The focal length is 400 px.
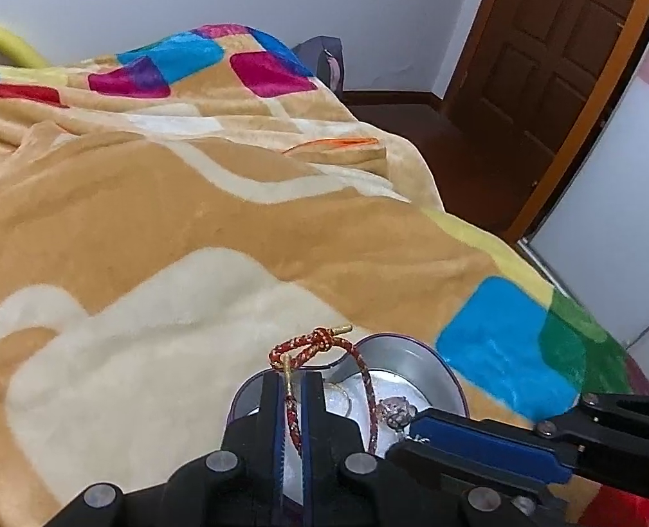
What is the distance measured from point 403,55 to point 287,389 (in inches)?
77.26

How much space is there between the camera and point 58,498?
0.365ft

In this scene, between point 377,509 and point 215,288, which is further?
point 215,288

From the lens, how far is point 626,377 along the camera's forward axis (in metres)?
0.240

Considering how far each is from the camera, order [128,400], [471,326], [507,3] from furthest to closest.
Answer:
[507,3] → [471,326] → [128,400]

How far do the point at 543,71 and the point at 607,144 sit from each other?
0.820 m

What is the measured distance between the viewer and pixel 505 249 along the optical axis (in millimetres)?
311

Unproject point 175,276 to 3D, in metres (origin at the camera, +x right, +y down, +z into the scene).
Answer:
(-0.077, 0.006, 0.197)

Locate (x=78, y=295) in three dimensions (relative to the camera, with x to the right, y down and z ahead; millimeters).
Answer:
(-123, 15, 172)

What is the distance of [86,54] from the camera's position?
0.949 meters

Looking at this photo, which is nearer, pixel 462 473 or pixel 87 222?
pixel 462 473

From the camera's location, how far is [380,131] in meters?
0.517

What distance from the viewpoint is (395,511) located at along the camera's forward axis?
0.062 m

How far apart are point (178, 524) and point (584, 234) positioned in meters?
1.250

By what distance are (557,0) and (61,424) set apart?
2.020 m

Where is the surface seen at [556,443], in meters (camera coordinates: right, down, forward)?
(0.078, 0.058, 0.105)

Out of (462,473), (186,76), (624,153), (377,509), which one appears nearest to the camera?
(377,509)

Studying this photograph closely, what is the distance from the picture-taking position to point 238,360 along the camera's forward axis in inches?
7.23

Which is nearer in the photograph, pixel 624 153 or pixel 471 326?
pixel 471 326

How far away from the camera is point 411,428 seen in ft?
0.413

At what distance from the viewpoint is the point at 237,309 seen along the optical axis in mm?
204

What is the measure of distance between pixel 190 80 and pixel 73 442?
53.0 centimetres

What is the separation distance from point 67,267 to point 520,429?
8.54 inches
